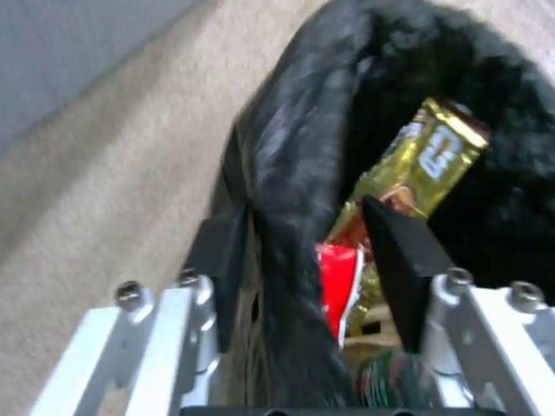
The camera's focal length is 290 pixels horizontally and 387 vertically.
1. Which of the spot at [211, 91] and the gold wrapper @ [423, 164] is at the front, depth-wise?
gold wrapper @ [423, 164]
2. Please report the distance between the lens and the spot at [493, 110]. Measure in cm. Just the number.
21.0
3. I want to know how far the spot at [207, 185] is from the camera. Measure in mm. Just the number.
407
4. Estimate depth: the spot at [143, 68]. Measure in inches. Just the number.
17.3
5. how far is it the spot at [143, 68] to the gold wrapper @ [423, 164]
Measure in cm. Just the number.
40.0
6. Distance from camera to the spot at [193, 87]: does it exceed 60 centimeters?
no
